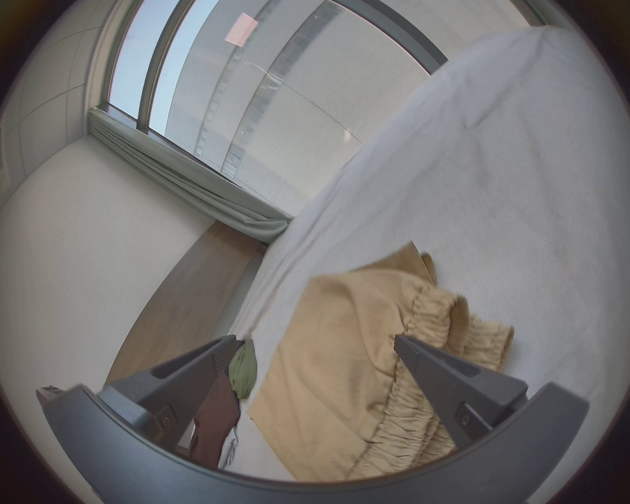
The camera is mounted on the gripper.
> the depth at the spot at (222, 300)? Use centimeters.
94.4 cm
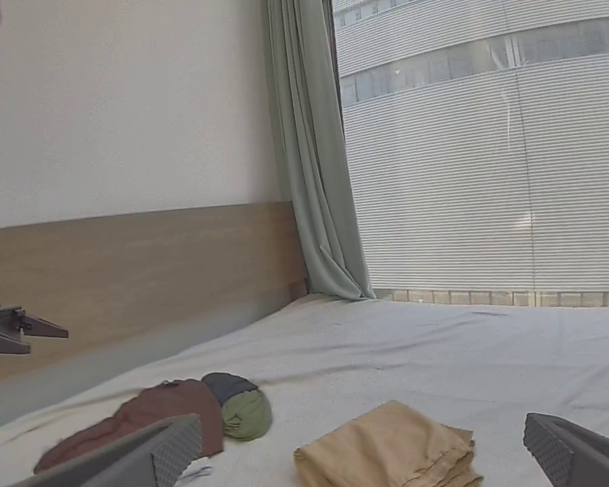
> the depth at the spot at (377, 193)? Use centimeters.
164.5 cm
